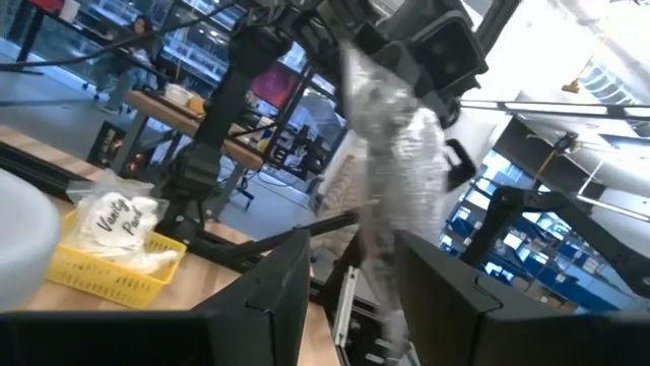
The z-distance from the camera to the spot at x=51, y=32 is 3.50m.
From the viewpoint, the spot at x=578, y=182 is farther than the spot at x=507, y=88 by approximately 0.73m.
Between the spot at x=621, y=24 and the spot at x=273, y=216, the one that lies farther from the camera is the spot at x=273, y=216.
From the lens, the spot at x=148, y=73 is about 3.64m away.
